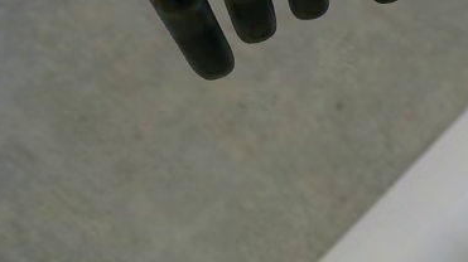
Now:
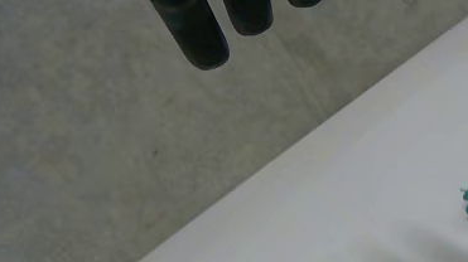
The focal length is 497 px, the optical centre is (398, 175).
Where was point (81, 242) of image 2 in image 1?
[274, 224]
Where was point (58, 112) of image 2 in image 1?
[230, 72]
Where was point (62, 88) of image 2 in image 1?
[230, 43]
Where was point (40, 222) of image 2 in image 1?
[230, 205]
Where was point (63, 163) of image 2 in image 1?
[243, 132]
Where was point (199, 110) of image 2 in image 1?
[384, 45]
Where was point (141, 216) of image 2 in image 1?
[335, 186]
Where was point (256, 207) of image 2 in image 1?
out of view
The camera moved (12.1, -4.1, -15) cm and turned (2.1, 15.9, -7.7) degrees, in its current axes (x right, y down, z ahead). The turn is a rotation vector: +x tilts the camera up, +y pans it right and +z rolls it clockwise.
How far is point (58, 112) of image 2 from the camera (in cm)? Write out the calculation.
Match in image 1: (230, 72)
Lens distortion: small
With the camera's turn undone = (230, 72) rotated by (-2.1, -15.9, 7.7) degrees = (76, 43)
Disparity in y = 43 - 112 = -69 px
Pixels from centre = 43 - 175 = -132 px
Depth = (focal length * move down - pixels from centre * move ahead) / disparity = (497 * (-4.1) - (-132) * (-15)) / (-69) = (-2037.7 - 1980) / (-69) = -4017.7 / (-69) = 58.2 cm
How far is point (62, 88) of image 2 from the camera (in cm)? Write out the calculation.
Match in image 1: (230, 43)
Lens distortion: small
With the camera's turn undone = (230, 43) rotated by (-2.1, -15.9, 7.7) degrees = (81, 11)
Disparity in y = 11 - 88 = -77 px
Pixels from centre = 11 - 175 = -164 px
Depth = (focal length * move down - pixels from centre * move ahead) / disparity = (497 * (-4.1) - (-164) * (-15)) / (-77) = (-2037.7 - 2460) / (-77) = -4497.7 / (-77) = 58.4 cm
